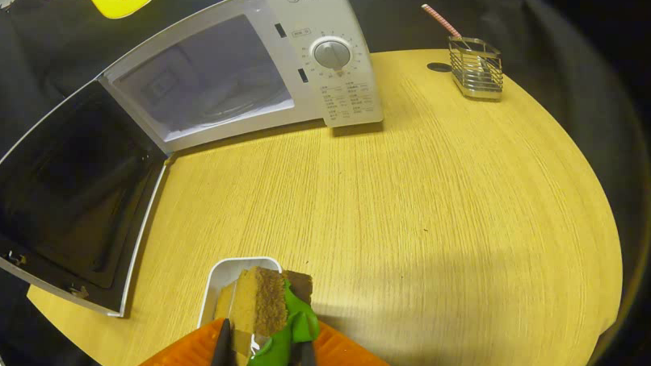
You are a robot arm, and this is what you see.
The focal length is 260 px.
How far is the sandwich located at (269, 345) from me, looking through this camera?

0.088 meters

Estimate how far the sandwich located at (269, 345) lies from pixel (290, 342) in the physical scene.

0.012 meters

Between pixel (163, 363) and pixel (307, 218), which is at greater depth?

pixel (307, 218)

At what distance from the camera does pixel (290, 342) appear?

0.096 meters

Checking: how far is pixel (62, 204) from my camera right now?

0.193 meters

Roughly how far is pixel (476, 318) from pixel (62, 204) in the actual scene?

0.441 meters

